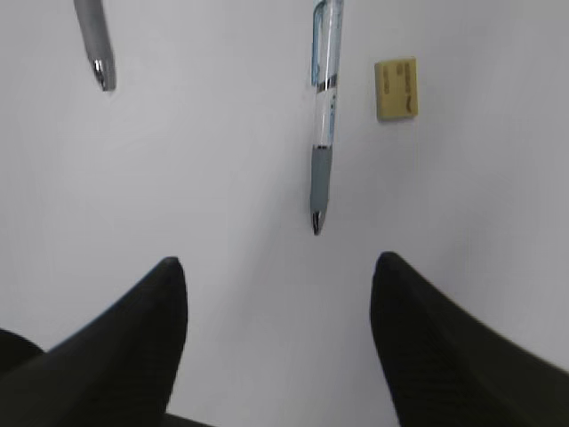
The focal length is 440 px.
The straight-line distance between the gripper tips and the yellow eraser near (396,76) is 6.5 inches.
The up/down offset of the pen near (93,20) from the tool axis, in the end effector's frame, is 2.5 inches up.
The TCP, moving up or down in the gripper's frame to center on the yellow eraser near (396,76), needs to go 1.3 inches up.
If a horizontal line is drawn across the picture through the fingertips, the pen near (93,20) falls above it.
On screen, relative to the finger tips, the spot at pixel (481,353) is lower.
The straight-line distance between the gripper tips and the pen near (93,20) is 7.3 inches.
